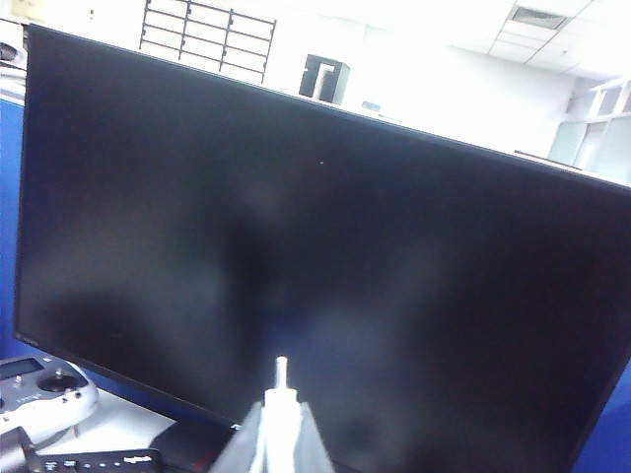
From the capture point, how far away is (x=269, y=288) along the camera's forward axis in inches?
17.35

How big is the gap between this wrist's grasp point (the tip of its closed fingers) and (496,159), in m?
0.319

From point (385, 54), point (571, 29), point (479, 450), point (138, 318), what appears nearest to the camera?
point (479, 450)

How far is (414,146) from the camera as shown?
373 mm

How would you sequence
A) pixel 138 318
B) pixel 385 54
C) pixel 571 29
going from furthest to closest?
pixel 385 54 > pixel 571 29 > pixel 138 318

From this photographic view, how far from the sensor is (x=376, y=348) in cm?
42.8

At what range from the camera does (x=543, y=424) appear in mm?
405

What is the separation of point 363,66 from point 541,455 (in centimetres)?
491.5

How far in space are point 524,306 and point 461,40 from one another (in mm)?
4891

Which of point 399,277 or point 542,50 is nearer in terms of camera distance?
point 399,277

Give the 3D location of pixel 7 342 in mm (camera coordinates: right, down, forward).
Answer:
(-507, 174, 725)

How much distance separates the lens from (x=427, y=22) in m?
4.598

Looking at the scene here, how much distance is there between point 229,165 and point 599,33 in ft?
14.714

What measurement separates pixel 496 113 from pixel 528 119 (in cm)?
33.7

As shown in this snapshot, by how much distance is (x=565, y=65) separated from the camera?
450.4cm

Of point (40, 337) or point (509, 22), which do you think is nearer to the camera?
point (40, 337)

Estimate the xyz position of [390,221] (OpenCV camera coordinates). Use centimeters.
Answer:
(6.1, -1.2, 39.3)

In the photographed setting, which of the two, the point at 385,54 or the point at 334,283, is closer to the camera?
the point at 334,283

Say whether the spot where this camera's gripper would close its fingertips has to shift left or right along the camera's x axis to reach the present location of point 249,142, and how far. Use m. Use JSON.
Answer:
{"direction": "left", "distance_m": 0.056}

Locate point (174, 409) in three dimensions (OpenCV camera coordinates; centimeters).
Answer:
(-21.8, 25.9, 66.8)

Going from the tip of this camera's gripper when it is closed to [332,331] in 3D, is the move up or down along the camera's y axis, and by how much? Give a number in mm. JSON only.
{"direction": "down", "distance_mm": 57}

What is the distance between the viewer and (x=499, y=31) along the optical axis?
172.65 inches

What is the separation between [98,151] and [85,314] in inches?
7.46

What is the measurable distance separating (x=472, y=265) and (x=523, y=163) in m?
0.093

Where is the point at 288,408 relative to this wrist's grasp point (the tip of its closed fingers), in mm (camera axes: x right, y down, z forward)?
(2, 1, 4)

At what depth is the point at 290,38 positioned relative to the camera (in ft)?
16.172

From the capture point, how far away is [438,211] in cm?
38.1
